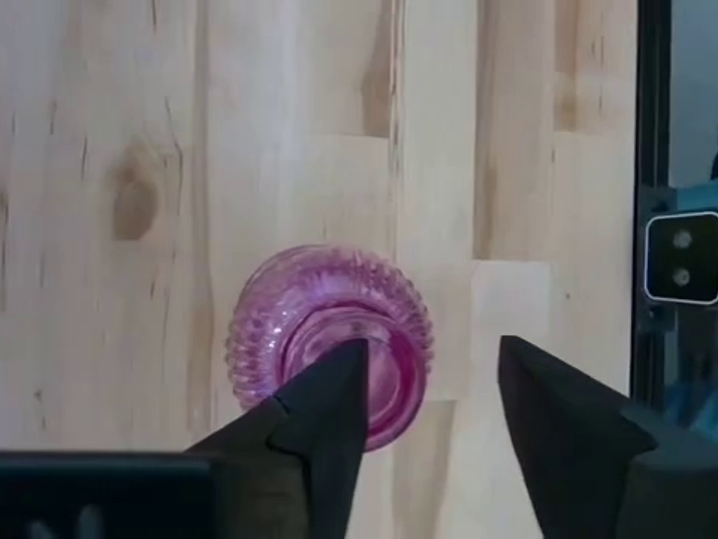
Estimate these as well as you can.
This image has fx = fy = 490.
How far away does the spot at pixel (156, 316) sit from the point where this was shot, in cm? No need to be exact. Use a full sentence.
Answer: In this image, the depth of the spot at pixel (156, 316) is roughly 20 centimeters.
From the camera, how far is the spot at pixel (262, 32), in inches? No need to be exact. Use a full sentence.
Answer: The estimated depth of the spot at pixel (262, 32) from the camera is 8 inches.
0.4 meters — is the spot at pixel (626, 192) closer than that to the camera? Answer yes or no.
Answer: Yes.
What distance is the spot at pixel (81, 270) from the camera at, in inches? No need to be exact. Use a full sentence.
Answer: From where the picture was taken, the spot at pixel (81, 270) is about 8 inches away.
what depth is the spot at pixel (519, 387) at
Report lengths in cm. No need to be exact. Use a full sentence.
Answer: Relative to the camera, the spot at pixel (519, 387) sits at a depth of 9 centimeters.
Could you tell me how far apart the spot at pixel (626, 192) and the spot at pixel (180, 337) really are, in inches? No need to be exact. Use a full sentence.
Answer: The straight-line distance between the spot at pixel (626, 192) and the spot at pixel (180, 337) is 9 inches.
